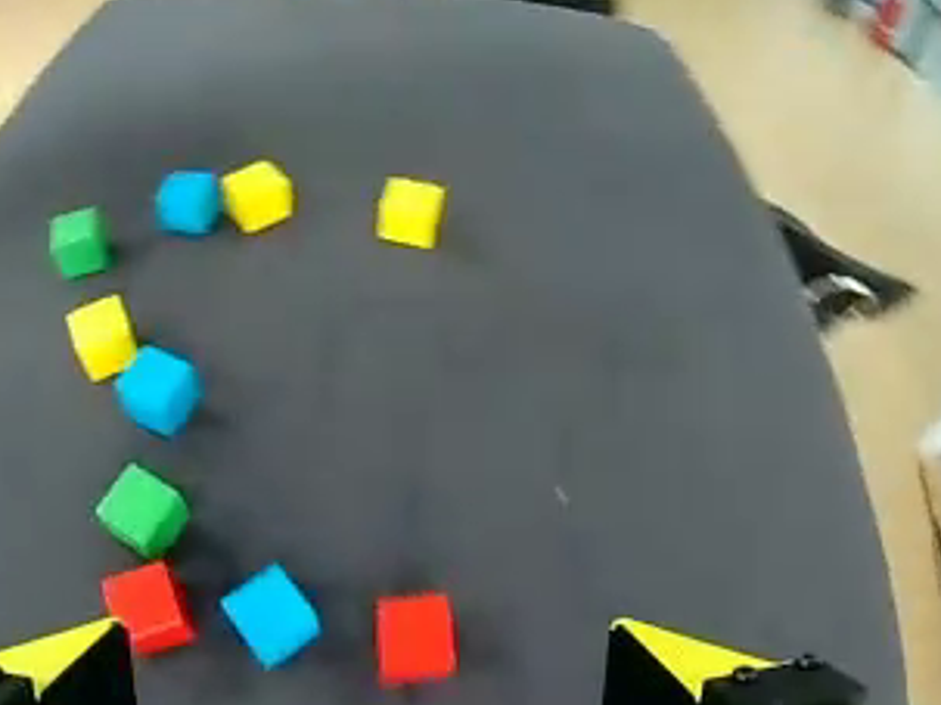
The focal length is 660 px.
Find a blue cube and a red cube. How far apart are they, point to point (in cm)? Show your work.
Blue cube: pixel (271, 616), depth ≈ 26.0 cm
Red cube: pixel (411, 625), depth ≈ 26.2 cm
Gap in the image plane ≈ 5.8 cm
Depth gap = 26.2 - 26.0 = 0.2 cm
Distance = √(gap in the image plane² + depth gap²) = √(5.8² + 0.2²) = 5.8 cm
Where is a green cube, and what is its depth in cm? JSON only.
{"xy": [141, 507], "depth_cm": 28.1}
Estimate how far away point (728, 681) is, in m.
0.07
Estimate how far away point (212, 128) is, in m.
0.48
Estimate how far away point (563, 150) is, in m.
0.49
